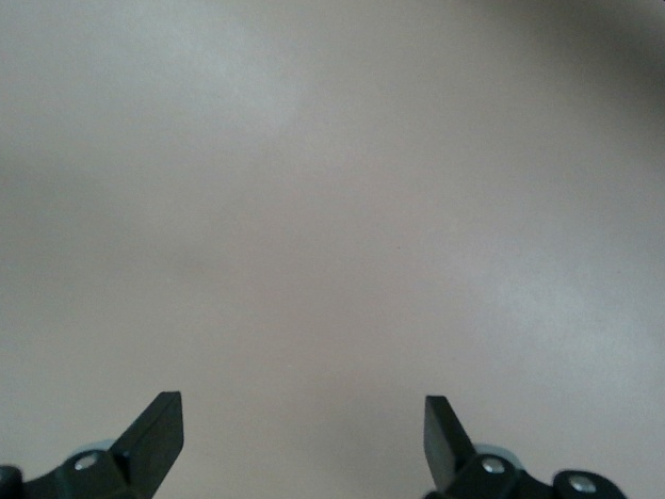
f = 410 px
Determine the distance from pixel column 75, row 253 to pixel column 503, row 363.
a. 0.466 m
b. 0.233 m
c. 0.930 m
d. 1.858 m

a

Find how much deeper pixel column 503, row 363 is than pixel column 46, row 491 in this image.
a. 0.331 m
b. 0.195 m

a

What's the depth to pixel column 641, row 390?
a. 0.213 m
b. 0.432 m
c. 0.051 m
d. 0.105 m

b

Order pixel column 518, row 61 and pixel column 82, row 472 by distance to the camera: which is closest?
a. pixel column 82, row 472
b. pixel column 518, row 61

a

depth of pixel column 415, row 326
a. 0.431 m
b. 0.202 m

a

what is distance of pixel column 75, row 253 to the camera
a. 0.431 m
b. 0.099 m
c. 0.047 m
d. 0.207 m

a

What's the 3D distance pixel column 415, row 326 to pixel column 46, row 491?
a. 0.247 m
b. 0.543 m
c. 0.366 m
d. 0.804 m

c

